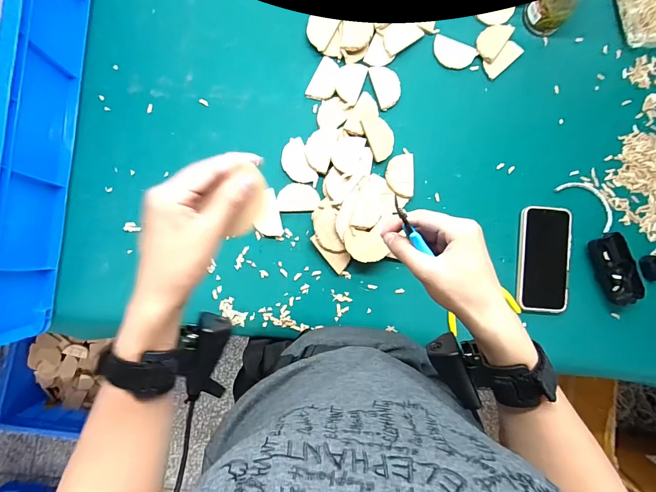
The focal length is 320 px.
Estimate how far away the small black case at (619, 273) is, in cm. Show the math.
Edge pixels: (600, 237), (632, 304)
Actual span ≈ 11.8 cm
Apparent span = sqrt((632 - 600)^2 + (304 - 237)^2) = 74 px
Distance = focal length * actual span / apparent span = 320 * 11.8 / 74 = 51.0 cm
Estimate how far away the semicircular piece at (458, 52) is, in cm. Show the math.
Edge pixels: (434, 38), (477, 55)
Actual span ≈ 7.6 cm
Apparent span = sqrt((477 - 434)^2 + (55 - 38)^2) = 46 px
Distance = focal length * actual span / apparent span = 320 * 7.6 / 46 = 52.9 cm
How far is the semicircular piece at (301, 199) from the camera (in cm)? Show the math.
Edge pixels: (276, 198), (320, 198)
Actual span ≈ 6.8 cm
Apparent span = 320 - 276 = 44 px
Distance = focal length * actual span / apparent span = 320 * 6.8 / 44 = 49.5 cm
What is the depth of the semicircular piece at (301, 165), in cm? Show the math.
Edge pixels: (291, 138), (313, 187)
Actual span ≈ 8.4 cm
Apparent span = sqrt((313 - 291)^2 + (187 - 138)^2) = 54 px
Distance = focal length * actual span / apparent span = 320 * 8.4 / 54 = 49.8 cm
